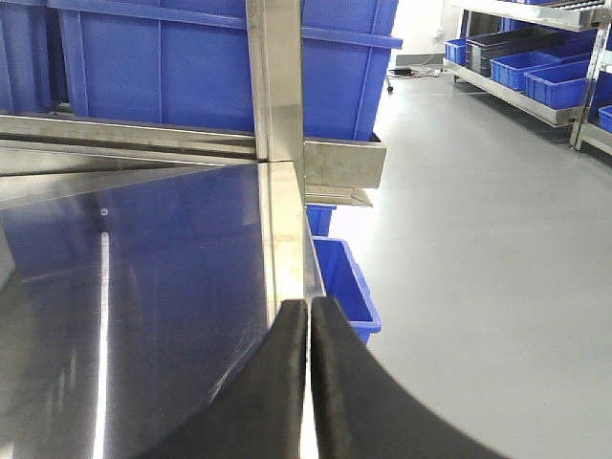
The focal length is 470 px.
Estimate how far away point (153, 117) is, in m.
0.703
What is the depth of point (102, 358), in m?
0.312
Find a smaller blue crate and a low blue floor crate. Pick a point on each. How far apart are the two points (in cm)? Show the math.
Smaller blue crate: pixel (557, 86), depth: about 285.8 cm
Low blue floor crate: pixel (24, 59), depth: about 65.1 cm
Gap across the image: about 197.1 cm
Depth gap = 285.8 - 65.1 = 220.7 cm
Total distance = sqrt(gap across the image^2 + depth gap^2) = sqrt(197.1^2 + 220.7^2) = 295.9 cm
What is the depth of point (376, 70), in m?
0.705
